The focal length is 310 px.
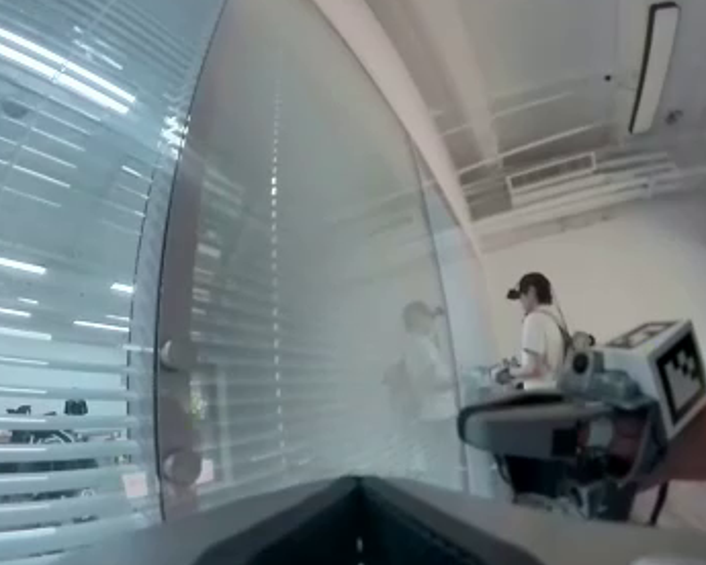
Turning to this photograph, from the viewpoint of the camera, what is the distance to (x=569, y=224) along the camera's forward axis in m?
2.867

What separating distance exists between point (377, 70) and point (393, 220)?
79.1 centimetres

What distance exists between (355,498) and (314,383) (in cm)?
34.1

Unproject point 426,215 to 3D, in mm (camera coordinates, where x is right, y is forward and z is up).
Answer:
(320, 1338, 293)

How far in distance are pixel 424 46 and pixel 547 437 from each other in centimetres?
249.7

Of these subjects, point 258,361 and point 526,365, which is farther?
point 526,365

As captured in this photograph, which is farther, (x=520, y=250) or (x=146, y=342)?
(x=520, y=250)

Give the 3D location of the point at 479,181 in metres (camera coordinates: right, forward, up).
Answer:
(1.302, 3.068, 1.064)

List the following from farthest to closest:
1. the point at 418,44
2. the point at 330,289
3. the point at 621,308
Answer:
1. the point at 621,308
2. the point at 418,44
3. the point at 330,289

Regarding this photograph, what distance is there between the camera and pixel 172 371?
0.798ft

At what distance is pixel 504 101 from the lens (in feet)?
7.448

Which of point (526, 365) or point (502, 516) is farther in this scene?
point (526, 365)

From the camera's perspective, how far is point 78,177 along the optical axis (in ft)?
0.733

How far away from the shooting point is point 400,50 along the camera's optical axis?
6.373 ft

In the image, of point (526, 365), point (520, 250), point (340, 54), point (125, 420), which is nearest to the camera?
point (125, 420)

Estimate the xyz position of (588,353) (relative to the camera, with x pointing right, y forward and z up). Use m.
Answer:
(0.178, 0.198, -0.048)

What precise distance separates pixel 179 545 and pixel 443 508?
0.230 ft

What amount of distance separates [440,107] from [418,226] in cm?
178.1

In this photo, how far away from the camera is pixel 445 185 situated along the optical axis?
207.5 cm

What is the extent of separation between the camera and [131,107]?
11.17 inches

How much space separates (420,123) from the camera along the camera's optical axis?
72.08 inches

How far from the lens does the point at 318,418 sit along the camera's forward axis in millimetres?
399

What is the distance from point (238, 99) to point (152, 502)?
53.5 centimetres
